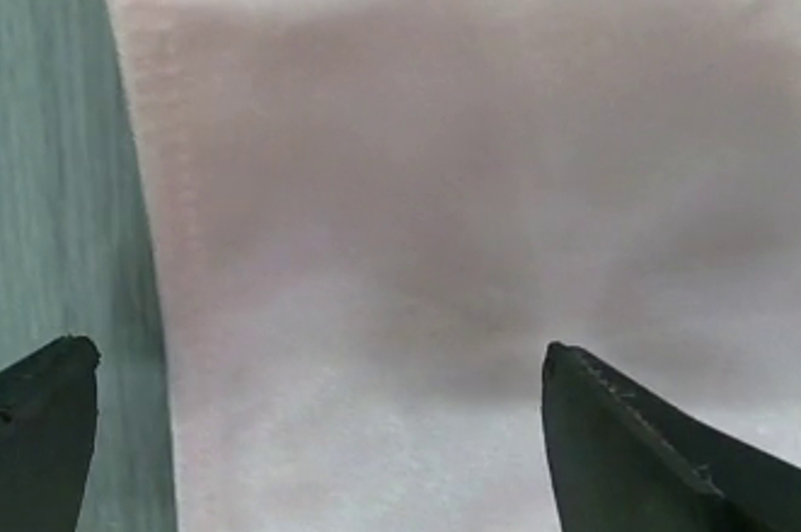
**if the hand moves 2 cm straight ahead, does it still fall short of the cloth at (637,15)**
Yes.

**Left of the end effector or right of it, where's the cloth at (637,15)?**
Right.

